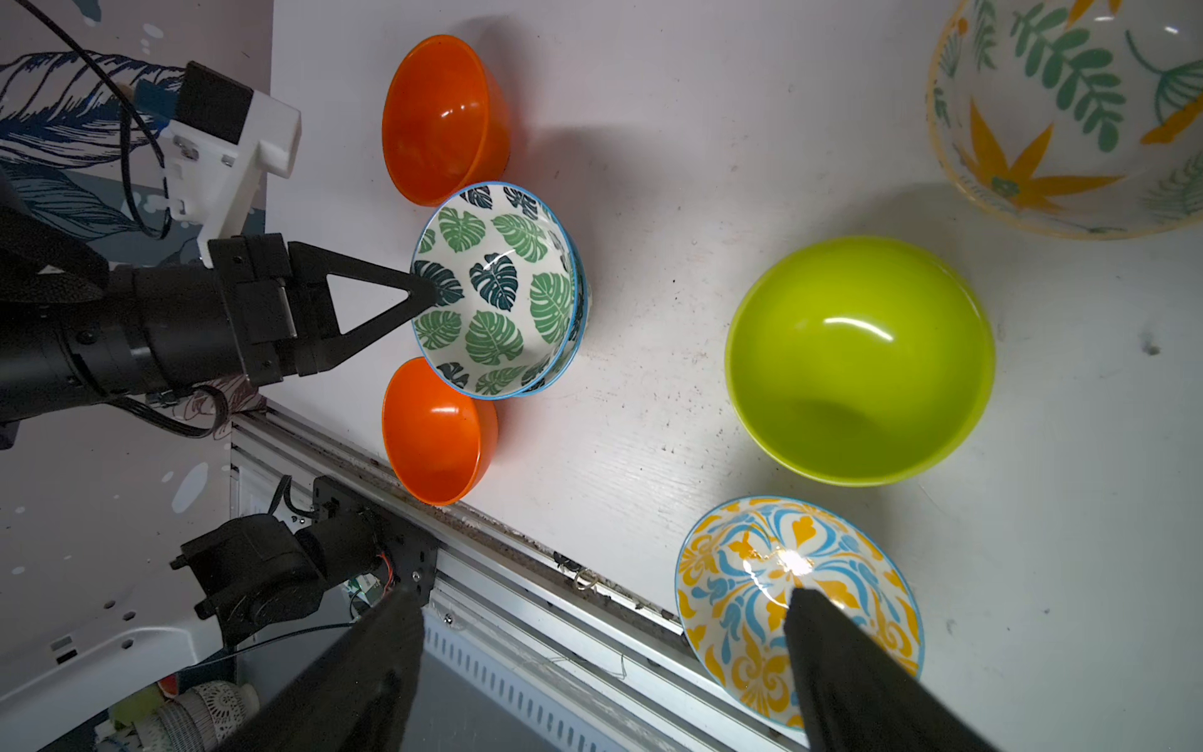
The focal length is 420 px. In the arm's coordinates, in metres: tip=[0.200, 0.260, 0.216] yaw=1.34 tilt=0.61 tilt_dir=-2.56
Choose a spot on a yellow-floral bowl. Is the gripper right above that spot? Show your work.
Yellow-floral bowl: pixel (1062, 84)
Where the gripper would land: (748, 438)
Gap right in the picture: about 0.140 m
Gap up in the picture: about 0.174 m
Picture right, in the arm's axes = (cos(yaw), sin(yaw)) = (cos(1.34), sin(1.34)) = (0.229, 0.973)
Picture up, in the arm's axes = (-sin(yaw), cos(yaw)) = (-0.973, 0.229)
Move = gap right * picture right + gap up * picture up = 0.140 * (0.229, 0.973) + 0.174 * (-0.973, 0.229) = (-0.137, 0.176) m
Goal = tip + move = (0.200, 0.260) + (-0.137, 0.176) = (0.063, 0.436) m
Distance to move = sqrt((-0.137)^2 + 0.176^2) = 0.223 m
Lined up (within 0.02 m)? 0.223 >= 0.02, so no
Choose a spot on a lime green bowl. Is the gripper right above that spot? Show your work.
Lime green bowl: pixel (858, 340)
Where the gripper would land: (748, 438)
Gap right in the picture: about 0.059 m
Gap up in the picture: about 0.059 m
Picture right, in the arm's axes = (cos(yaw), sin(yaw)) = (cos(1.34), sin(1.34)) = (0.229, 0.973)
Picture up, in the arm's axes = (-sin(yaw), cos(yaw)) = (-0.973, 0.229)
Move = gap right * picture right + gap up * picture up = 0.059 * (0.229, 0.973) + 0.059 * (-0.973, 0.229) = (-0.044, 0.071) m
Goal = tip + move = (0.200, 0.260) + (-0.044, 0.071) = (0.156, 0.331) m
Distance to move = sqrt((-0.044)^2 + 0.071^2) = 0.084 m
Lined up (within 0.02 m)? 0.084 >= 0.02, so no
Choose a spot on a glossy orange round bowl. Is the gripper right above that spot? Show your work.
Glossy orange round bowl: pixel (445, 129)
Where the gripper would land: (748, 438)
Gap right in the picture: about -0.239 m
Gap up in the picture: about 0.221 m
Picture right, in the arm's axes = (cos(yaw), sin(yaw)) = (cos(1.34), sin(1.34)) = (0.229, 0.973)
Picture up, in the arm's axes = (-sin(yaw), cos(yaw)) = (-0.973, 0.229)
Move = gap right * picture right + gap up * picture up = -0.239 * (0.229, 0.973) + 0.221 * (-0.973, 0.229) = (-0.270, -0.182) m
Goal = tip + move = (0.200, 0.260) + (-0.270, -0.182) = (-0.070, 0.078) m
Distance to move = sqrt((-0.270)^2 + (-0.182)^2) = 0.326 m
Lined up (within 0.02 m)? 0.326 >= 0.02, so no
